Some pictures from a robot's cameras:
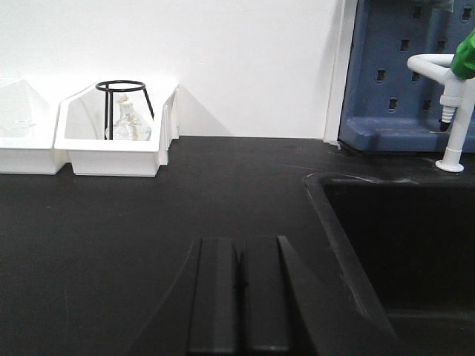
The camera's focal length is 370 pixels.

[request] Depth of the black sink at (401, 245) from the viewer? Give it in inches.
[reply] 24.8
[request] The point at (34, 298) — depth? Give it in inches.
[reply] 13.7
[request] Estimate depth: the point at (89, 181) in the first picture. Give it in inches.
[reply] 22.6
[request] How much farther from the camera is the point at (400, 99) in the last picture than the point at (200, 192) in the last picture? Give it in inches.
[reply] 7.3
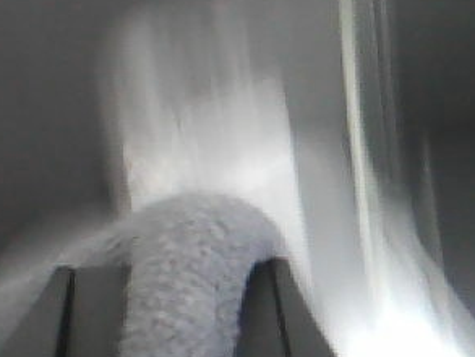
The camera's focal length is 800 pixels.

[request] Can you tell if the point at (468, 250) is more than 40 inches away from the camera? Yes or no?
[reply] no
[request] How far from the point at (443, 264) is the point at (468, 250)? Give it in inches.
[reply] 1.0
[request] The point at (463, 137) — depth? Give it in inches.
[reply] 23.8
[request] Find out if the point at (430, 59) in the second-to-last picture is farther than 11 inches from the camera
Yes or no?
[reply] yes
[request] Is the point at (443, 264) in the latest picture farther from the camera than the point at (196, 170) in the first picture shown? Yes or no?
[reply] no
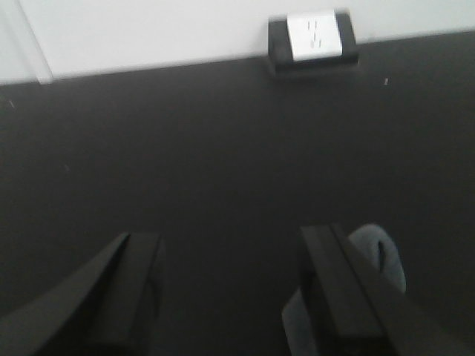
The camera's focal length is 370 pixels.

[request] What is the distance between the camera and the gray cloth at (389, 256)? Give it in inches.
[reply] 10.1
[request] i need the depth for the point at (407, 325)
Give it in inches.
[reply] 2.8
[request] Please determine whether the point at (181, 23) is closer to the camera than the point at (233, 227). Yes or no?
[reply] no
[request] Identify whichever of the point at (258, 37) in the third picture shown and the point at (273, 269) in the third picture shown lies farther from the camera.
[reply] point at (258, 37) in the third picture shown
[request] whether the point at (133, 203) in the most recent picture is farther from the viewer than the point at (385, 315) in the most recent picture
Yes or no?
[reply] yes
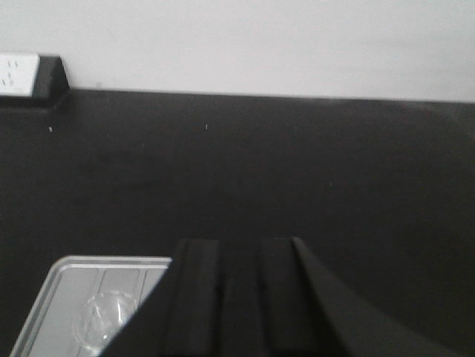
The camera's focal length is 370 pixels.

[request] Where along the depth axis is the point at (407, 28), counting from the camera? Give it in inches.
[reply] 26.6
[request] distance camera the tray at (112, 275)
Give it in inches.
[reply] 15.8
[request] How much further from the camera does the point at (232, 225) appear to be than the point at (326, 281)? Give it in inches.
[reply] 14.7
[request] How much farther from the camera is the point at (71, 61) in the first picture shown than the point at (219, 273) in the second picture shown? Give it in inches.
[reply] 24.7
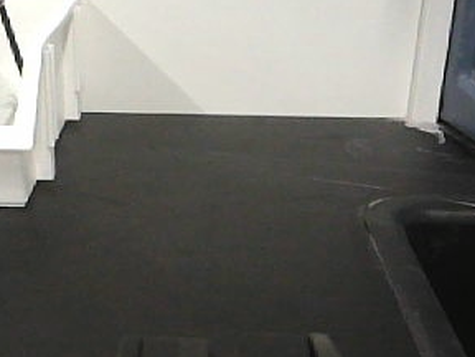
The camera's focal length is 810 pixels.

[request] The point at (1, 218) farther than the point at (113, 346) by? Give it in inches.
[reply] 5.1
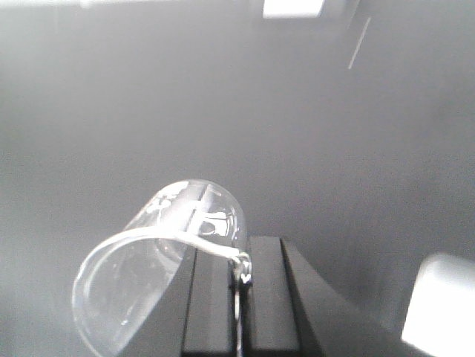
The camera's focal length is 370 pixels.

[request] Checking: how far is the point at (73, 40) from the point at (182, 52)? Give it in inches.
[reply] 8.8
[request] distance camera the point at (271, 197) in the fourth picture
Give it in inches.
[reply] 20.5
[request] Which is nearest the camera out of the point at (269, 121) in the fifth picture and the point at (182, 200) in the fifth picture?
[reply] point at (182, 200) in the fifth picture
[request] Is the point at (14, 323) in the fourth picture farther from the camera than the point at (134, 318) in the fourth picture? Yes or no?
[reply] yes
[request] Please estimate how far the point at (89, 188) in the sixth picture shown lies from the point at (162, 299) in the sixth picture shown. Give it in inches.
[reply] 16.9
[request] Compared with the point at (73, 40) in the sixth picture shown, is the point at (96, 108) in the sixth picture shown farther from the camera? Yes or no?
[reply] no
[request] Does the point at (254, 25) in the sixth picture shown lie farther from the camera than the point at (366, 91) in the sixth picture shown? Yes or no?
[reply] yes
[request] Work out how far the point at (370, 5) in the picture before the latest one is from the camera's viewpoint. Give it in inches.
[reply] 29.5
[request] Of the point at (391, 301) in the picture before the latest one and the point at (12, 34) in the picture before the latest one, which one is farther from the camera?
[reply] point at (12, 34) in the picture before the latest one
